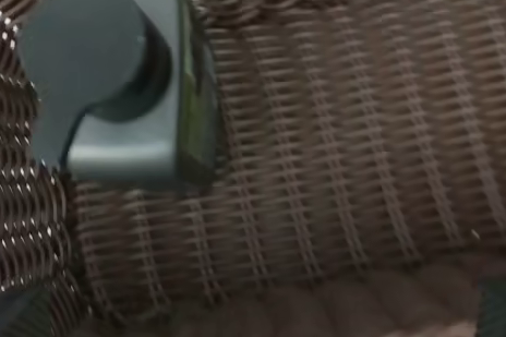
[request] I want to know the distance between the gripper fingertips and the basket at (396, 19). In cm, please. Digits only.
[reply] 20.7
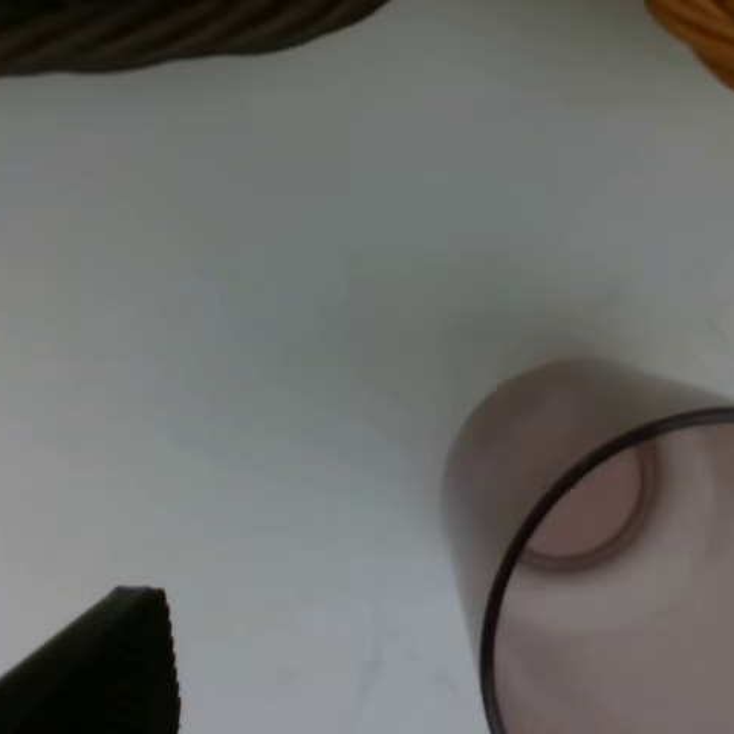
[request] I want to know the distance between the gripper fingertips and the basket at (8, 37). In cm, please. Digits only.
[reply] 14.9
